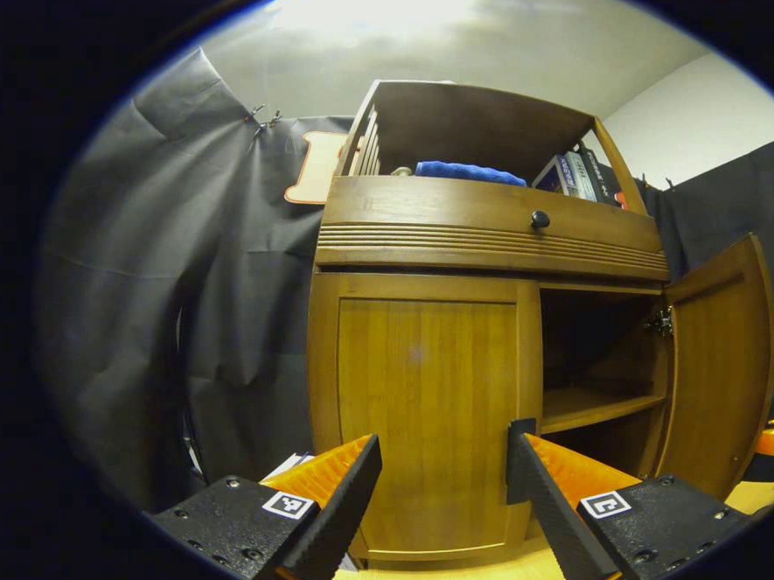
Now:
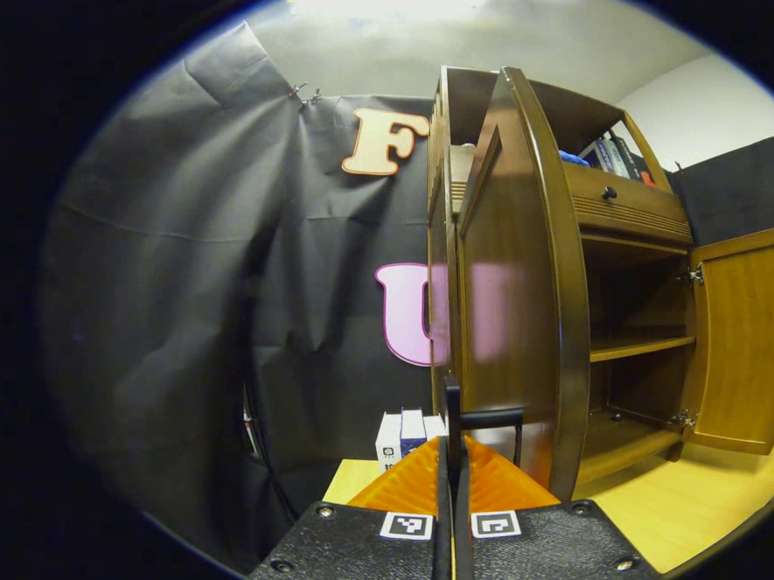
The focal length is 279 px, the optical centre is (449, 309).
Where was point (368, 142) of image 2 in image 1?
[313, 169]
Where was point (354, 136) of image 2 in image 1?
[301, 162]
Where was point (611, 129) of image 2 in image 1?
[581, 140]
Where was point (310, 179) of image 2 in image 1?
[256, 209]
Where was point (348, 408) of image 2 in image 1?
[282, 443]
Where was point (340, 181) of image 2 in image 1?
[283, 211]
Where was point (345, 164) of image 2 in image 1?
[288, 194]
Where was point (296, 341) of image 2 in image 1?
[226, 375]
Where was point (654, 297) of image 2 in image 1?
[619, 344]
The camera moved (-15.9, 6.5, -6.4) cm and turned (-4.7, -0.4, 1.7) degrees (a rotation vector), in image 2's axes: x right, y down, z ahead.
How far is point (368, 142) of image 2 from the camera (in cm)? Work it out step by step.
Same point in image 1: (313, 169)
Lens distortion: too large to triangulate
Depth by eye ≈ 68.2 cm
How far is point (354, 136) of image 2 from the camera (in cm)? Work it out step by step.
Same point in image 1: (301, 162)
Lens distortion: too large to triangulate
Depth by eye ≈ 66.9 cm
